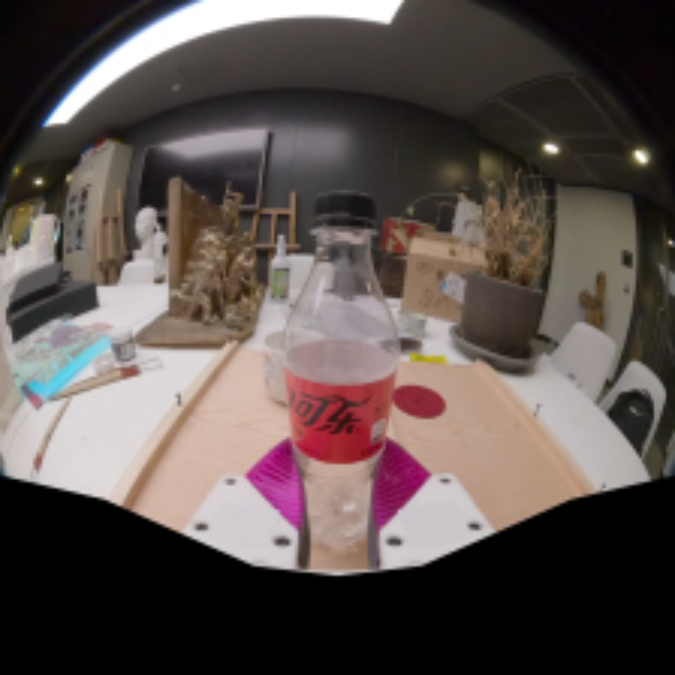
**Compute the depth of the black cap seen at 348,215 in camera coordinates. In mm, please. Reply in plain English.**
Depth: 91 mm.

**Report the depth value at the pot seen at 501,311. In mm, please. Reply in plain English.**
508 mm, roughly.

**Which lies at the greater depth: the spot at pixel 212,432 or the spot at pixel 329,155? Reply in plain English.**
The spot at pixel 329,155 is deeper.

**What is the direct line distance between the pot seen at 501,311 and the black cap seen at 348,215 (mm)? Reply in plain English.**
Estimated: 552 mm.

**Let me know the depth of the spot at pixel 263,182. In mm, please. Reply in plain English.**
Around 2072 mm.

